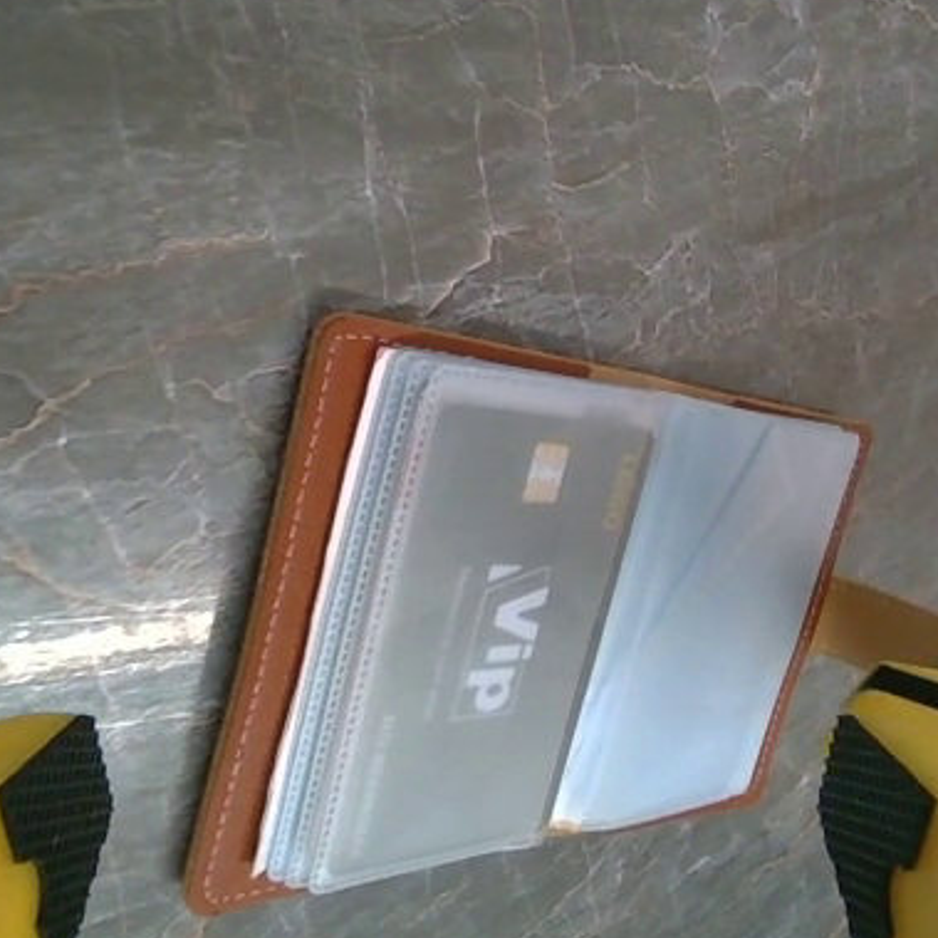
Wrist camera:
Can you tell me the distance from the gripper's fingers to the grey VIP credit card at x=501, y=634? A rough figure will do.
approximately 3 in
